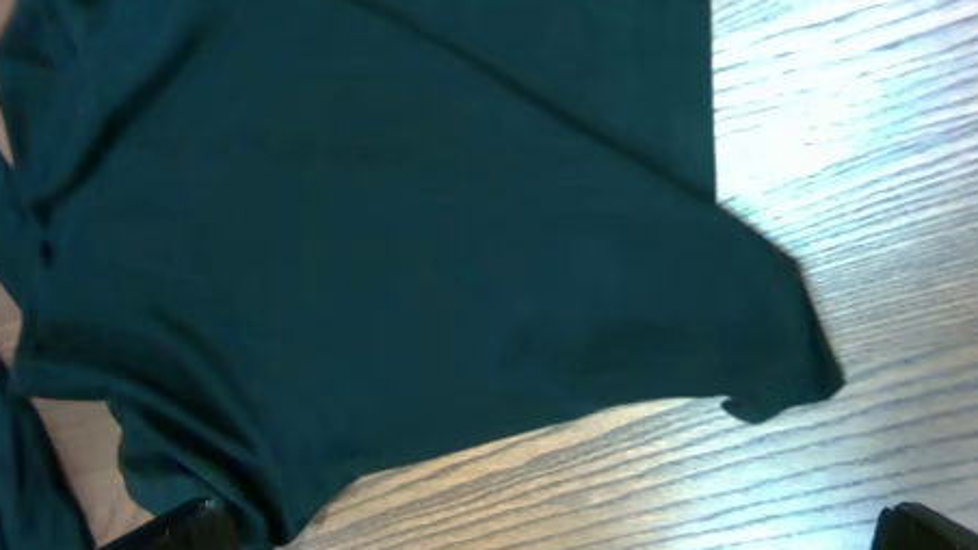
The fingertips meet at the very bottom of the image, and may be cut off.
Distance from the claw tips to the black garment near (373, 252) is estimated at 34 cm.
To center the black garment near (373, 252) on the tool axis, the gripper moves 11 cm to the left and 9 cm down.
